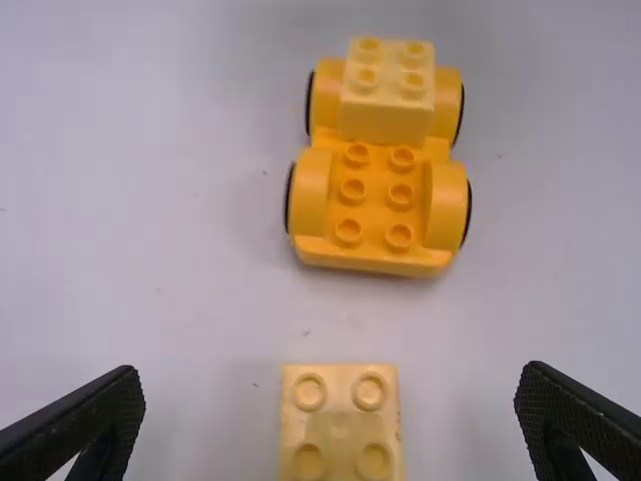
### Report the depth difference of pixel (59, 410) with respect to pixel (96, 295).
Estimated -70 millimetres.

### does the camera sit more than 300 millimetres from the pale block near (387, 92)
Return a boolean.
False

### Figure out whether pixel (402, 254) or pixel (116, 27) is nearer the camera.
It looks like pixel (402, 254) is nearer.

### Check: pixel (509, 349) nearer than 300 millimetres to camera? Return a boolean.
True

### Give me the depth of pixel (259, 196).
The depth is 159 millimetres.

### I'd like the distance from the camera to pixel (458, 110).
Roughly 144 millimetres.

